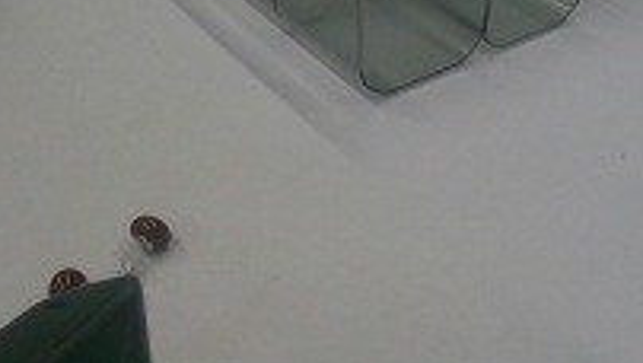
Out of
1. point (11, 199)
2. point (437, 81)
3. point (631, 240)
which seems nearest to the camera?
point (631, 240)

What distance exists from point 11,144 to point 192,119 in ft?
0.196

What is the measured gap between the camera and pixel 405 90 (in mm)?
270

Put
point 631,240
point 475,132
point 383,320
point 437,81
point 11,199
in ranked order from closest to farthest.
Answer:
1. point 383,320
2. point 631,240
3. point 11,199
4. point 475,132
5. point 437,81

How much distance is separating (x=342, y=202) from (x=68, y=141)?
0.097 meters

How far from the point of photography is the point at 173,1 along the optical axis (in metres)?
0.324

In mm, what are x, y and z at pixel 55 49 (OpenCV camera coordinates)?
(-104, -51, 295)

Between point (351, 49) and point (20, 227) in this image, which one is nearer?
point (20, 227)

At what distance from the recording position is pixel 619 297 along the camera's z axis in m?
0.190

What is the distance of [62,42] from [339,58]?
114 mm

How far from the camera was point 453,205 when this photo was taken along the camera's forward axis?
22.2cm

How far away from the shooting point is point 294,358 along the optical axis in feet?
0.588

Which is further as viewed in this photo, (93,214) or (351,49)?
(351,49)

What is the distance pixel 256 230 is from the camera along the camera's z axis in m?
0.215

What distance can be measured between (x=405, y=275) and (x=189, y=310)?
6.1 centimetres

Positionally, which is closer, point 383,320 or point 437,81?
point 383,320

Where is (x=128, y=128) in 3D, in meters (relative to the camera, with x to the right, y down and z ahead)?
(-0.066, -0.018, 0.254)

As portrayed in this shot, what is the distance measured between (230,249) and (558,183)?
11.1 cm

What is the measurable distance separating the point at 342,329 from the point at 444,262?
1.54 inches

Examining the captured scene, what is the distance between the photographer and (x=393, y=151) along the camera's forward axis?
24.3 centimetres

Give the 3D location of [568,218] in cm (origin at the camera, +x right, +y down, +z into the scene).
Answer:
(7.9, 1.2, 21.6)

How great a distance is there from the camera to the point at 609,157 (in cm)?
23.8

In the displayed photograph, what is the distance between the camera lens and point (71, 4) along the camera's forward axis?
1.056 ft
